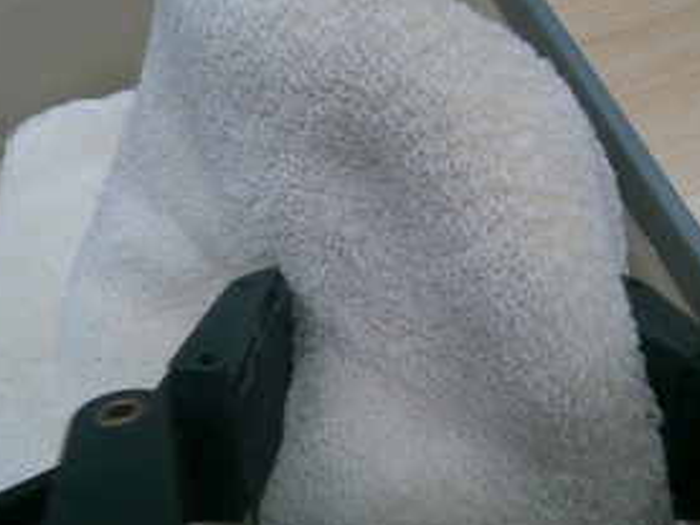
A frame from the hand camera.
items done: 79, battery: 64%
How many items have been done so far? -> 79 items
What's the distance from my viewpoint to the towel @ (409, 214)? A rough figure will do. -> Approx. 8cm.
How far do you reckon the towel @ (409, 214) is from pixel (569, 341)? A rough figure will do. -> Approx. 3cm.
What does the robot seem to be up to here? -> It seems to be gripping a piece of cloth in or over a container.
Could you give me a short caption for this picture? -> A dark gripper holds a fluffy white towel between its fingers.
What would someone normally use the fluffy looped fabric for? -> It is normally used for drying or wiping things.
